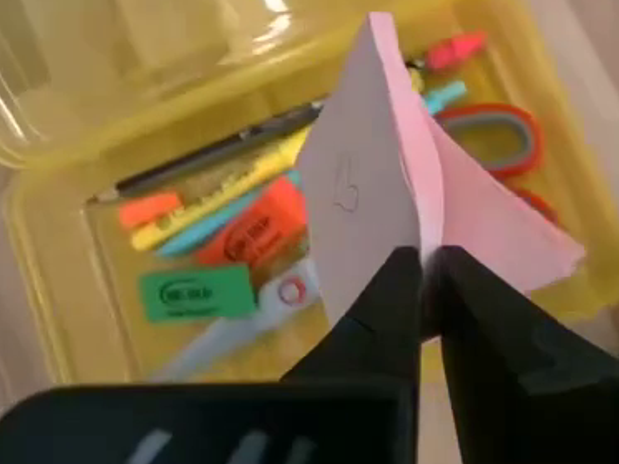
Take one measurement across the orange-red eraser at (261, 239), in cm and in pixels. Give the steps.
Actual span: about 2.2 cm
Opposite edges: (239, 215), (276, 256)
Apparent span = sqrt((276 - 239)^2 + (256 - 215)^2) = 55 px
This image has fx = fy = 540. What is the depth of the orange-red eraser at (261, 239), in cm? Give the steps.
Distance from the camera = focal length * actual span / apparent span = 540 * 2.2 / 55 = 21.6 cm
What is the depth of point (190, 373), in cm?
22.3
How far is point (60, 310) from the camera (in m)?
0.23
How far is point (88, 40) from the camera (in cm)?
24.6
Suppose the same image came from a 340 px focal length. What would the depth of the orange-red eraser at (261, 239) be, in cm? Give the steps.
Distance from the camera = focal length * actual span / apparent span = 340 * 2.2 / 55 = 13.6 cm
